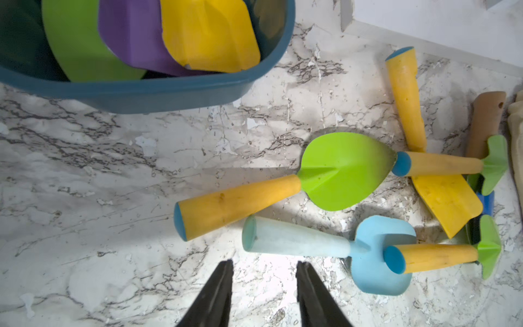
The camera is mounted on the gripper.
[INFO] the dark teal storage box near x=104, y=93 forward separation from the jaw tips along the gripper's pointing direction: 1 in.
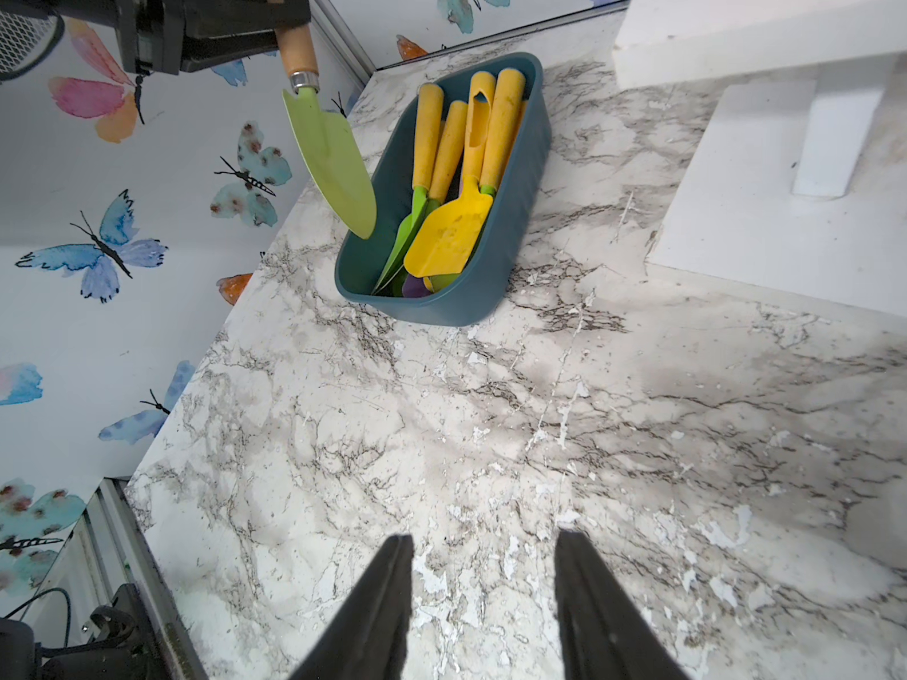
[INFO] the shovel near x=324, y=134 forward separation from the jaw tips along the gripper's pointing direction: 9 in.
